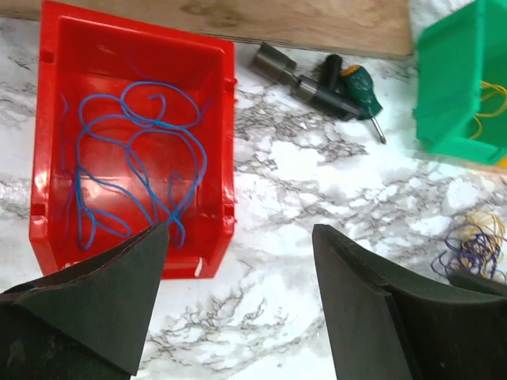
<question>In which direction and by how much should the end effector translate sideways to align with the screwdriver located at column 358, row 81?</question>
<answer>0.12m to the right</answer>
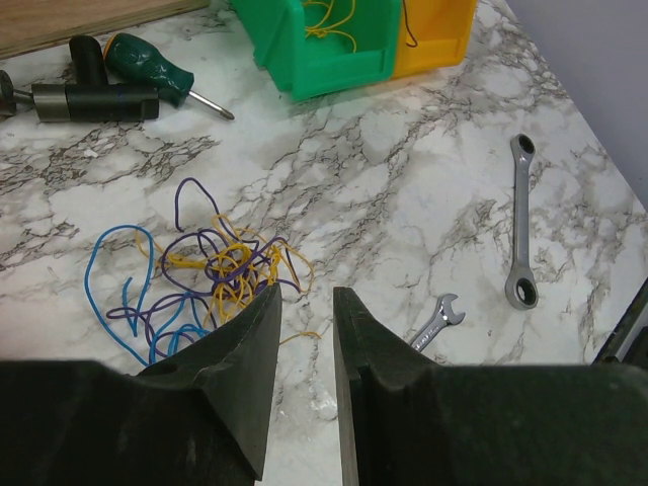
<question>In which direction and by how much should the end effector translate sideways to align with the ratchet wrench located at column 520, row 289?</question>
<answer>0.21m to the right</answer>
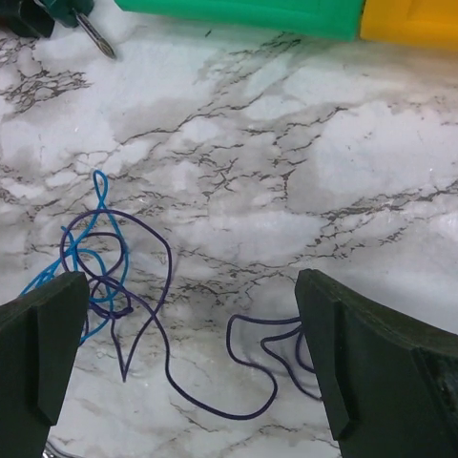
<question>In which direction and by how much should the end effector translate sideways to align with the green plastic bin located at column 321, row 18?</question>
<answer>0.05m to the right</answer>
